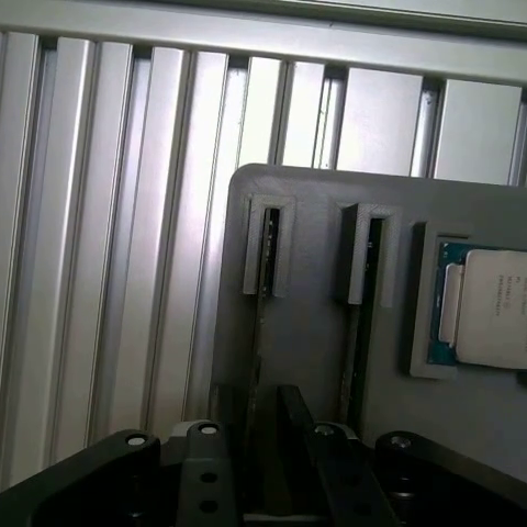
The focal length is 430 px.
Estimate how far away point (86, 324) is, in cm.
18.2
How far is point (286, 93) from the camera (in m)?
0.178
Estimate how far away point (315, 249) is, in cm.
17.0
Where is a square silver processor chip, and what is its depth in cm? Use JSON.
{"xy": [513, 310], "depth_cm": 15.4}
